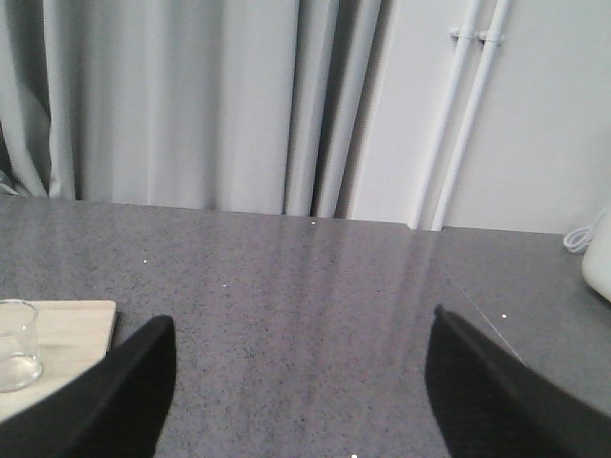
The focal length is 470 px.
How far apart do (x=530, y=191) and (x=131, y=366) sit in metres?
0.94

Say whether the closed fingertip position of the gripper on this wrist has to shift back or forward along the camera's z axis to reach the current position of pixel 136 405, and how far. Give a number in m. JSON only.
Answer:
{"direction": "back", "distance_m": 0.027}

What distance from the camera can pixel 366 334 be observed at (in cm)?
55.4

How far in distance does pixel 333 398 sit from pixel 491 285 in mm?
365

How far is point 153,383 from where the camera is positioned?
0.324 feet

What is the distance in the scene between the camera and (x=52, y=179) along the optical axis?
2.472 ft

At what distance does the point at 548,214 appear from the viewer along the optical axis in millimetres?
932

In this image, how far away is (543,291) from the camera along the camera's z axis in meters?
0.72

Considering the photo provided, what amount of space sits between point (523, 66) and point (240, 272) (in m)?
0.59

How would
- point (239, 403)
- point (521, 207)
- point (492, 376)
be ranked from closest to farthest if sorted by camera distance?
point (492, 376)
point (239, 403)
point (521, 207)

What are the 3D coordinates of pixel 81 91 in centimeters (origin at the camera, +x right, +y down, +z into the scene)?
(-35.0, -19.7, 72.5)

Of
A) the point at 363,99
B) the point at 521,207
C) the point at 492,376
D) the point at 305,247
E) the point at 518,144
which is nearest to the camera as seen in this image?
the point at 492,376

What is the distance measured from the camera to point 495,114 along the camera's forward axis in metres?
0.82

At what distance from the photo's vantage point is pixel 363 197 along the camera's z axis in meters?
0.86

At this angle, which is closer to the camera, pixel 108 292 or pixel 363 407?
pixel 363 407

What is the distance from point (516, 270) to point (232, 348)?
1.657 feet

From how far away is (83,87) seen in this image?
72.5 cm

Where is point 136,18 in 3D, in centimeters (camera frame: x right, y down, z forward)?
(-25.4, -29.5, 69.4)

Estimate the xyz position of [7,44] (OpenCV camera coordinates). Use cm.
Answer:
(-41.5, -24.0, 64.7)

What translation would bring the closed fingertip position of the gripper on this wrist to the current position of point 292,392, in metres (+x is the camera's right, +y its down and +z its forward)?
(-0.016, 0.136, 0.336)

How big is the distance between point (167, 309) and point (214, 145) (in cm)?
33.5

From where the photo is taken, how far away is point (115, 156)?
2.571 ft

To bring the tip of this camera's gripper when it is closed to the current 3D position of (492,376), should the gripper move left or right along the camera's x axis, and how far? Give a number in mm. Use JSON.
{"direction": "right", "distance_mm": 33}

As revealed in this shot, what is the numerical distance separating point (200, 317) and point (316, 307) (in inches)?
5.62

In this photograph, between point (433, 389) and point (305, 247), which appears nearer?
point (433, 389)

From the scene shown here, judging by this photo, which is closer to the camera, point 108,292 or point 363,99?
point 108,292

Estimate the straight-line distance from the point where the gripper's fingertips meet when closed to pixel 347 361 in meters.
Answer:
0.41
